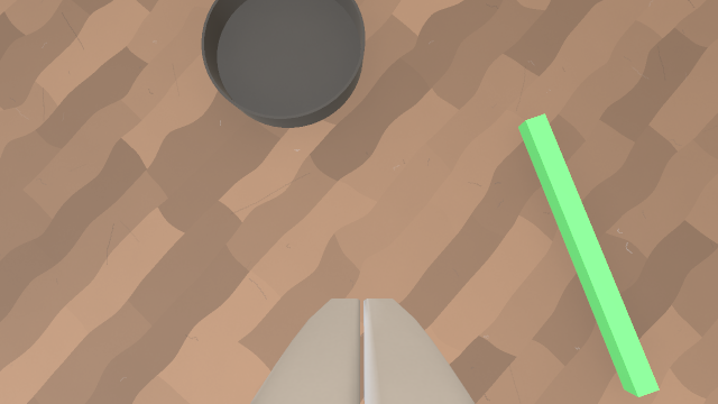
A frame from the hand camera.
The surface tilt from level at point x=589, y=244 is 0°.
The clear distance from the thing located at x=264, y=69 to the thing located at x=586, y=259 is 7 cm.
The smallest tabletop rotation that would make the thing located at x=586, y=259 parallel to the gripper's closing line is 71°.
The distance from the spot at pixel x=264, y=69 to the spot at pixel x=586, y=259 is 15 cm.
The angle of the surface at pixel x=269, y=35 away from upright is 90°.
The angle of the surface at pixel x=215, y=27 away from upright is 5°.
